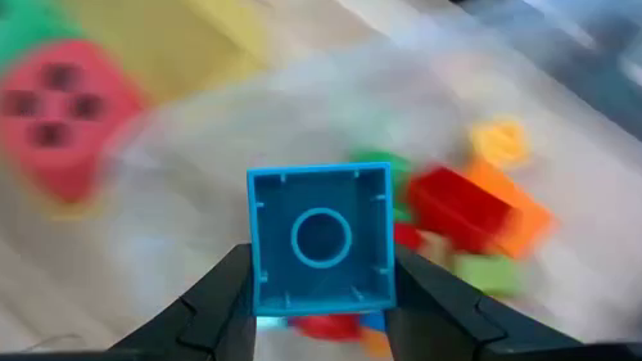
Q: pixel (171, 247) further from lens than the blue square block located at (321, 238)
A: yes
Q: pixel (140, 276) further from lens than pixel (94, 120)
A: yes
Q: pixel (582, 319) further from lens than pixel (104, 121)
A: yes
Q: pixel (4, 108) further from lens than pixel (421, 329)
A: yes
